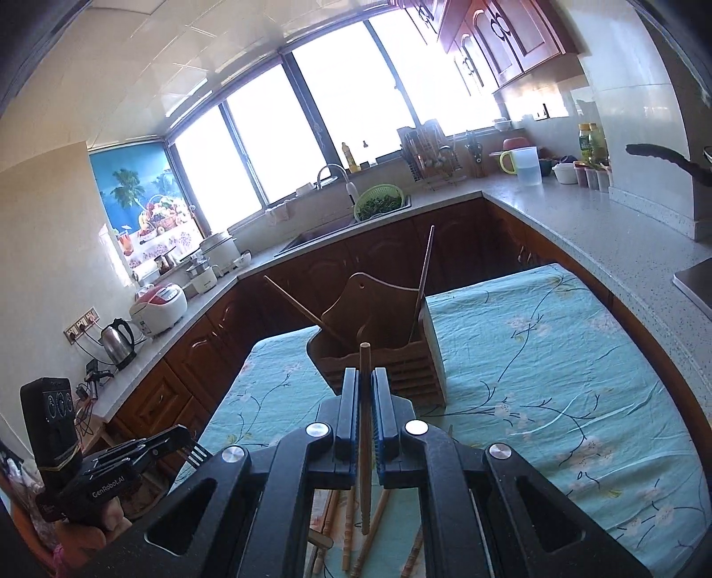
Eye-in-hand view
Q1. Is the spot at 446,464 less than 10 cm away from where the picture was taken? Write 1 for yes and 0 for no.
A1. 1

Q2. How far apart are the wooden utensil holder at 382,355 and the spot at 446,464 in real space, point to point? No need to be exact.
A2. ~24 cm

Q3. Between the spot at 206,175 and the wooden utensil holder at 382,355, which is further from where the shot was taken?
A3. the spot at 206,175

